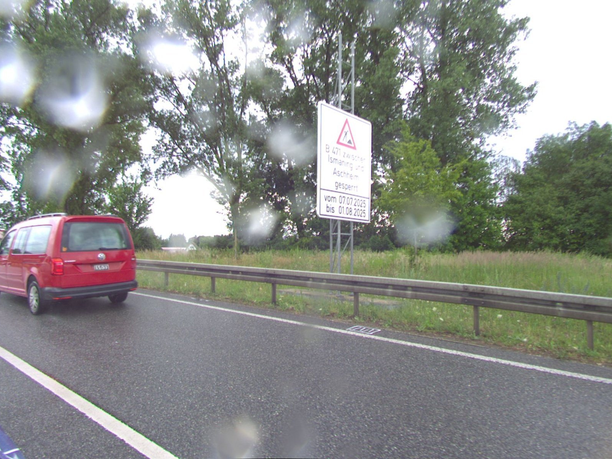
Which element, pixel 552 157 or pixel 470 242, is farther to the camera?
pixel 552 157

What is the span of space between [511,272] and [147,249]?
11.1 m

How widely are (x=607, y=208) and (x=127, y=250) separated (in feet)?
98.1

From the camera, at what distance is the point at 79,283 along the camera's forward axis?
5.58 meters

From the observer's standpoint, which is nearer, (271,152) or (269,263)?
(269,263)

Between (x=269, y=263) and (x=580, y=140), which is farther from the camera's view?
(x=580, y=140)

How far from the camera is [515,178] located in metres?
32.5

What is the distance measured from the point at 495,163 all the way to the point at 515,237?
19.2ft

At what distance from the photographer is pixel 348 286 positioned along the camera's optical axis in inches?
271

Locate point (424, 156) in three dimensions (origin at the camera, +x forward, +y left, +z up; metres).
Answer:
(15.86, -4.76, 2.89)

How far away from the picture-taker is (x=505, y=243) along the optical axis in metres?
31.1

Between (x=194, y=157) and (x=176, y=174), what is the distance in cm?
307

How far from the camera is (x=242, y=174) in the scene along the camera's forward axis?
20.5 m

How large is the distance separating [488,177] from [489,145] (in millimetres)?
3517

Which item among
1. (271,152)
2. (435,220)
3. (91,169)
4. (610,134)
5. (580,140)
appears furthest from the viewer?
(91,169)

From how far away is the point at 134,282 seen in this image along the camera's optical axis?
5950 mm

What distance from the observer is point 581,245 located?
28674 mm

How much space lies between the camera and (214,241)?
4188 cm

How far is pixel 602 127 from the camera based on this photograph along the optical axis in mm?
32292

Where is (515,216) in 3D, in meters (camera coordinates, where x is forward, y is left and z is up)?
(30.54, -16.07, 0.97)

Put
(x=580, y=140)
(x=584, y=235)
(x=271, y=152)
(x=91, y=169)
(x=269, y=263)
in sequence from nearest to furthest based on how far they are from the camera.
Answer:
(x=269, y=263) < (x=584, y=235) < (x=580, y=140) < (x=271, y=152) < (x=91, y=169)

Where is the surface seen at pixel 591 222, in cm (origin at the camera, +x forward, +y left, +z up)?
(2655, -1890, 44)

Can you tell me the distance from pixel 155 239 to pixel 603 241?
28.2m
